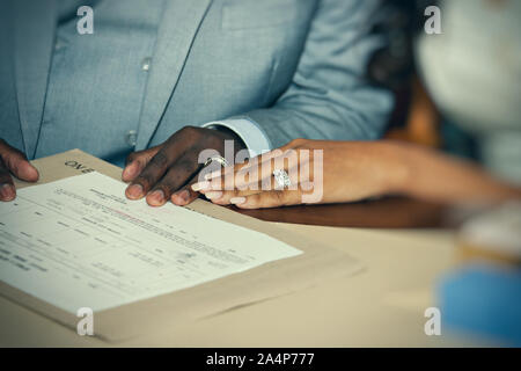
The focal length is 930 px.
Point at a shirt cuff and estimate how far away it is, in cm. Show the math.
Position in the image: (246, 133)
Endpoints: (206, 123), (270, 147)
Apparent size = sqrt((270 - 206)^2 + (147 - 123)^2) = 68 px
Actual size: about 6.0 cm
Depth = focal length * actual size / apparent size = 930 * 6.0 / 68 = 82.1 cm
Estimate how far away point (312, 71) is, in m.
0.94
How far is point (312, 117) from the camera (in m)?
0.89
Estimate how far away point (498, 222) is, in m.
0.60
